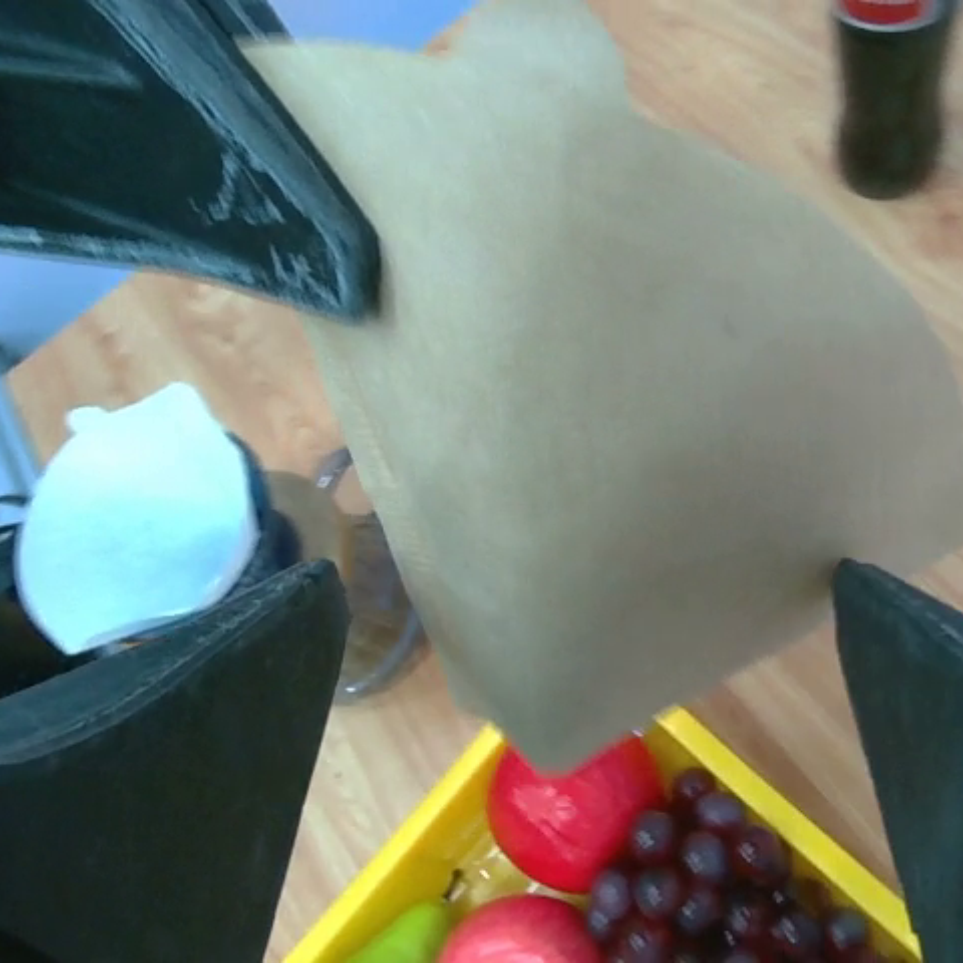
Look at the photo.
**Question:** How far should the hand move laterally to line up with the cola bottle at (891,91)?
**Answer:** 15.6 cm to the right

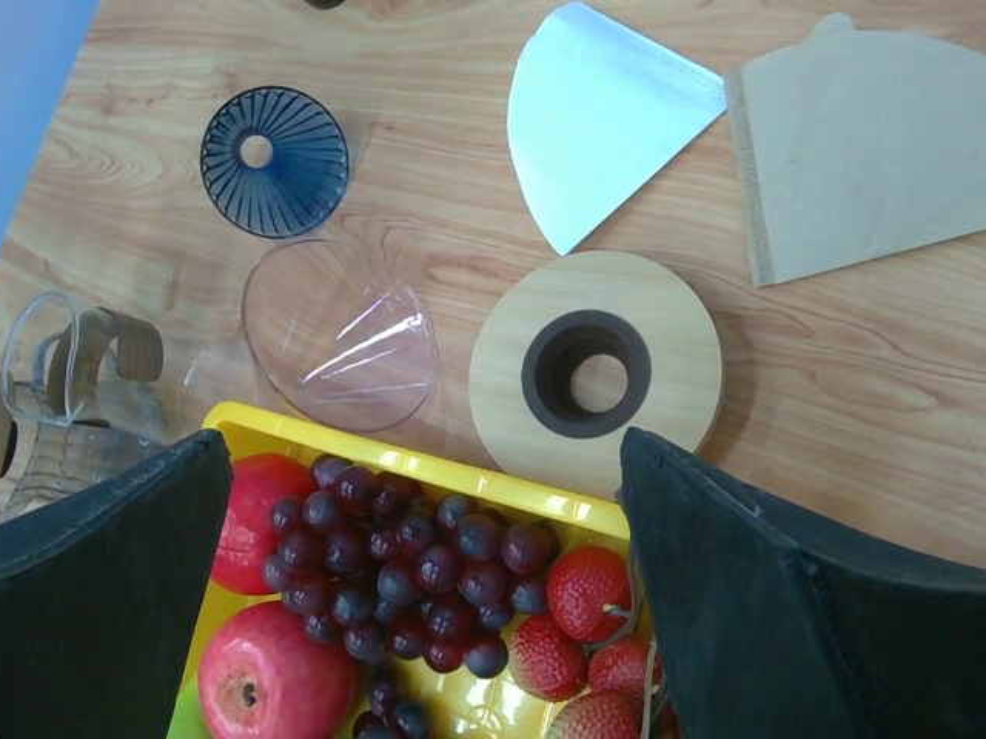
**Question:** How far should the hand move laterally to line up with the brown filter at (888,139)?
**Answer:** 19.5 cm to the right

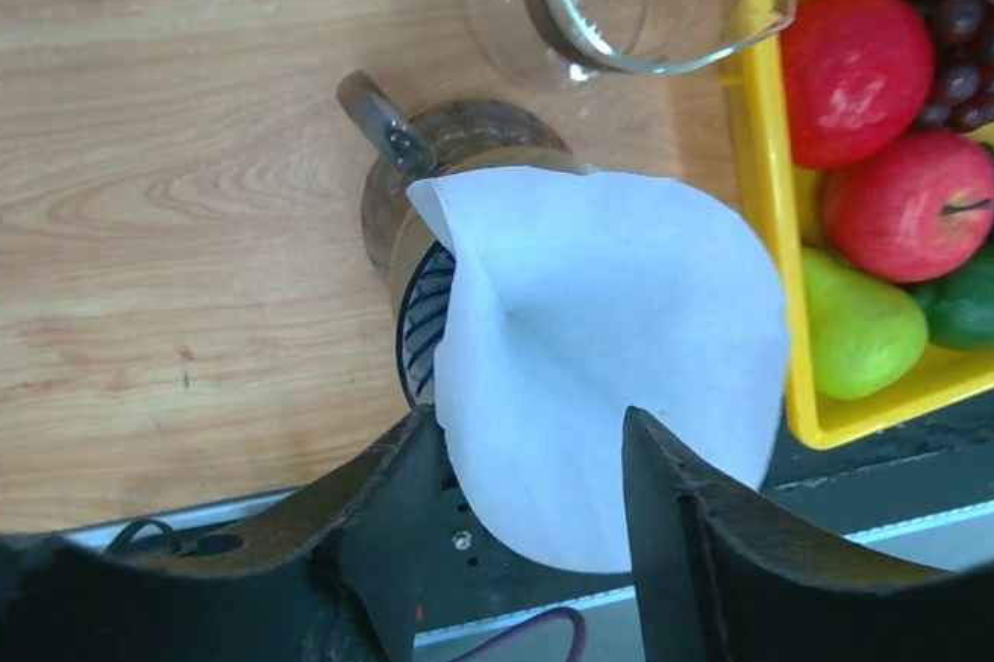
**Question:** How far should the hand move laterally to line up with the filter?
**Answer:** 2.3 cm to the right

